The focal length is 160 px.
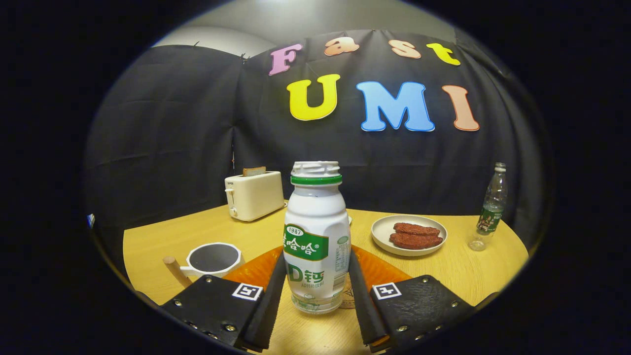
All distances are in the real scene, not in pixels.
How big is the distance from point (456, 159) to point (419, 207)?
351 millimetres

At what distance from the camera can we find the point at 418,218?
1.363 feet

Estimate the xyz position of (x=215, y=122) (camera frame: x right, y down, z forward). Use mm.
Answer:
(-884, -603, 1073)

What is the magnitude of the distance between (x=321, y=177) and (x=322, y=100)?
3.092 ft

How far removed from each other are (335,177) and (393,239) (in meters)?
0.326

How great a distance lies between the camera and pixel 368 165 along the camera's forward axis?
2.639 ft

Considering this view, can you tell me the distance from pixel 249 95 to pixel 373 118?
111.3 centimetres

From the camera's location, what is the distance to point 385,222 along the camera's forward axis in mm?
445

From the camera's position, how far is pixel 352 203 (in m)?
0.881

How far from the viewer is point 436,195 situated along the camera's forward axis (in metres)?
0.663

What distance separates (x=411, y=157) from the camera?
2.265 ft

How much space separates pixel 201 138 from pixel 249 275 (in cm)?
134.6

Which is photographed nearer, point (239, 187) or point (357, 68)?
point (239, 187)

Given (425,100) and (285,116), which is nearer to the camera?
(425,100)

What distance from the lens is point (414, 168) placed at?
696 millimetres

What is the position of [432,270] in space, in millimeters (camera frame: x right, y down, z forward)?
(219, 194, 211)

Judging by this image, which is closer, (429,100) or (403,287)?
(403,287)

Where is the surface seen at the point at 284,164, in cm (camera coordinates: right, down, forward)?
(-24.0, -14.7, 107.2)

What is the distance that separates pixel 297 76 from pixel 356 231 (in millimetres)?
1179

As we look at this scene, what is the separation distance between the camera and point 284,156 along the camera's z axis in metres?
1.062

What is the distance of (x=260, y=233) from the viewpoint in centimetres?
46.2

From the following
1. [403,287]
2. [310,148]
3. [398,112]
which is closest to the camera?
[403,287]

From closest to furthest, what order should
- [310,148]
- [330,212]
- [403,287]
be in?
[403,287] < [330,212] < [310,148]
